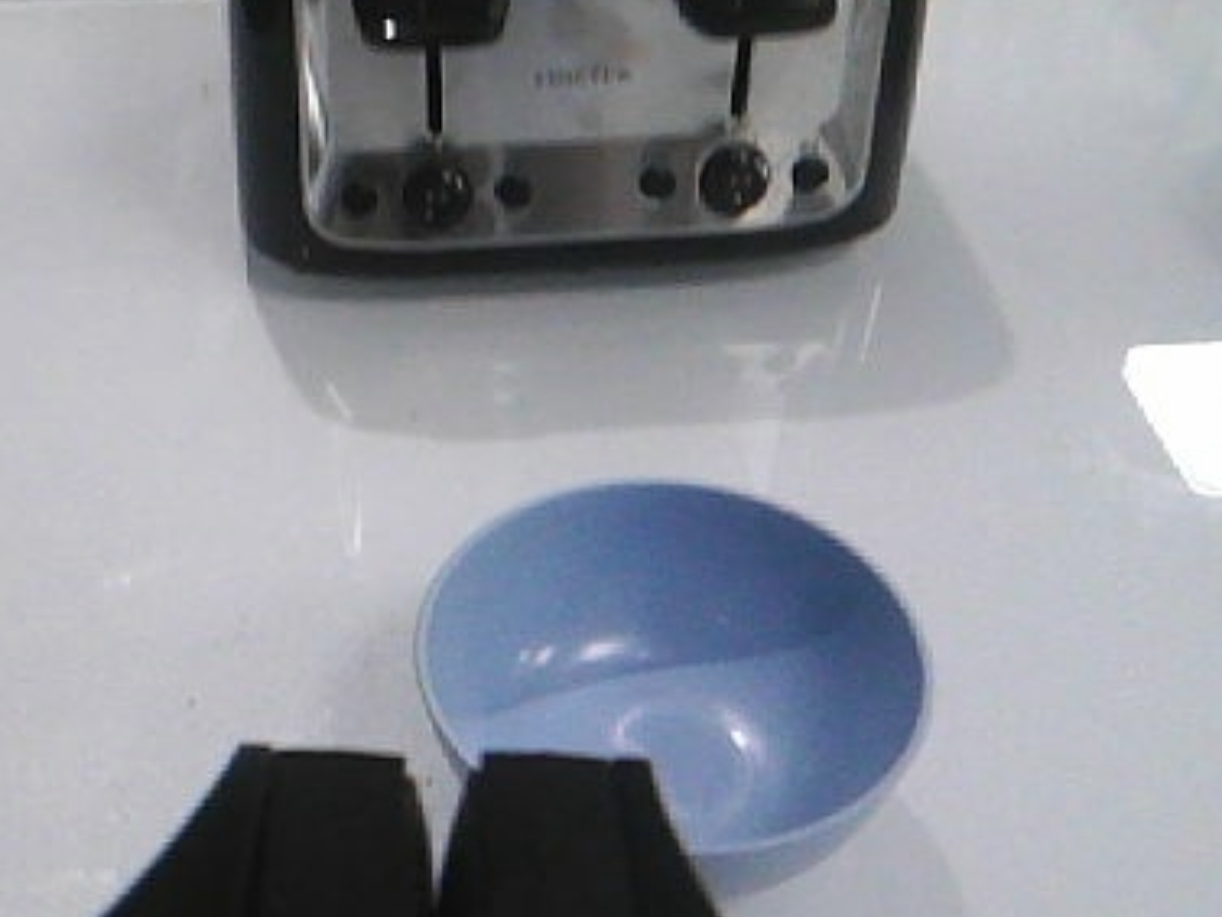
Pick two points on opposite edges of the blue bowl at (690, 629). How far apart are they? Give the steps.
Actual size ≈ 13.3 cm
Edge pixels: (444, 570), (912, 746)
Size in pixels = √((912 - 444)² + (746 - 570)²) = 500 px
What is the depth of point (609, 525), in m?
0.474
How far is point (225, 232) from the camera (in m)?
0.680
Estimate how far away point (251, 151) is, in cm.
60.8
